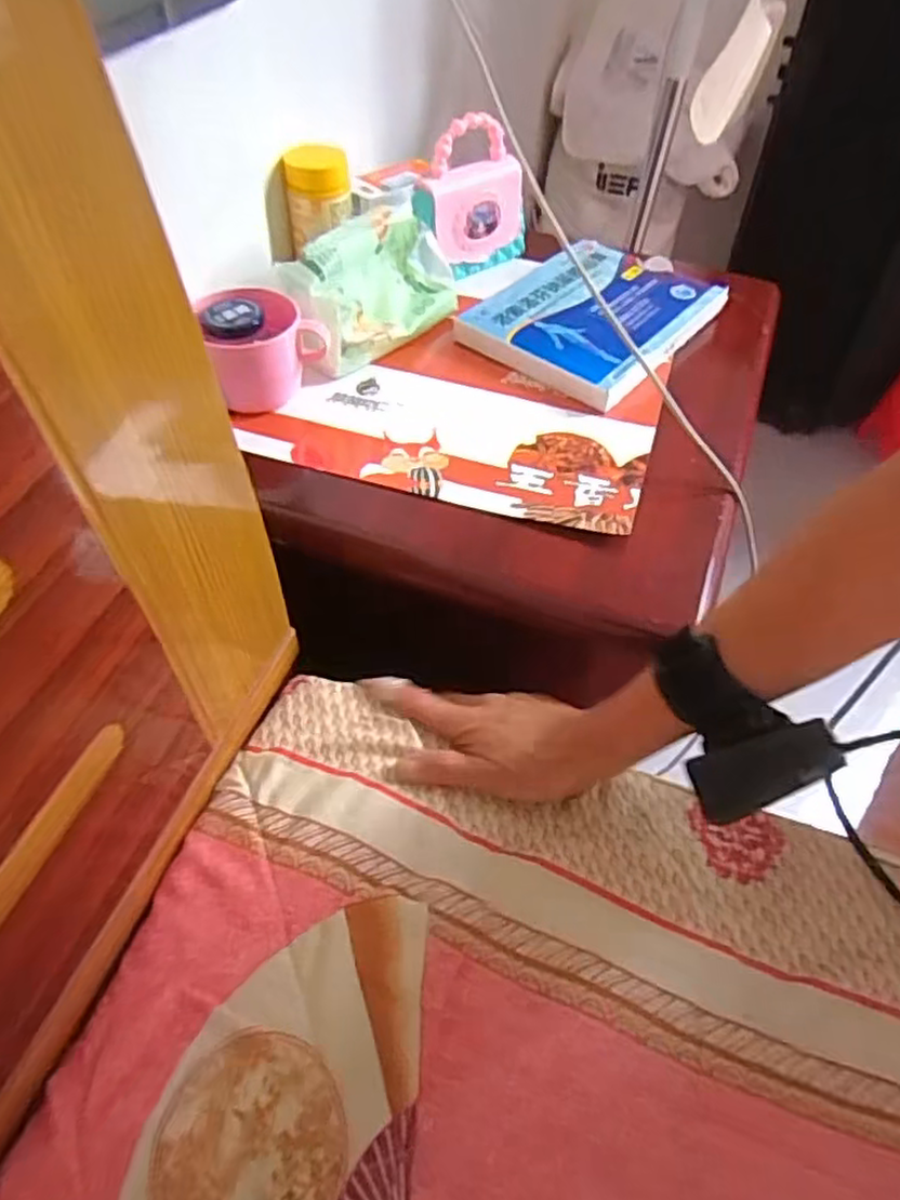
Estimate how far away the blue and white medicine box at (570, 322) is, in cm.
64.1
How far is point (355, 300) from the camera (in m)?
0.553
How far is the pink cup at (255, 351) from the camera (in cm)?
54.9
